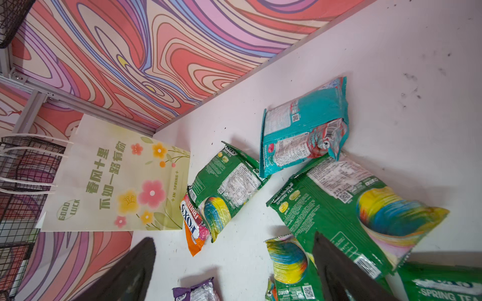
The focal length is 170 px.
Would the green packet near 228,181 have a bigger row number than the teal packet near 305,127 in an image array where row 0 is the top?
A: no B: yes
B
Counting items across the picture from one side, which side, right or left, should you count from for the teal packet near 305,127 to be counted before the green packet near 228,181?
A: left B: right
B
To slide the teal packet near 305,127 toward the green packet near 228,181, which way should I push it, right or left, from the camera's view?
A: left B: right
A
